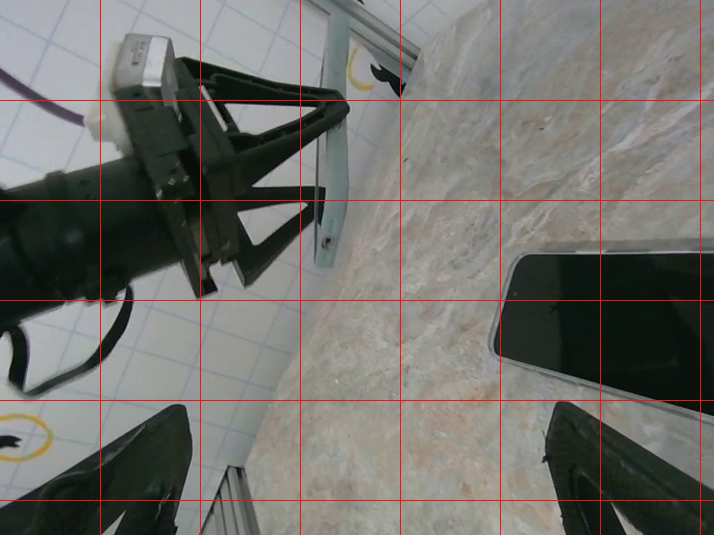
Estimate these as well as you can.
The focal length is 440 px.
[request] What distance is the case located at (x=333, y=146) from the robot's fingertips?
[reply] 15.4 centimeters
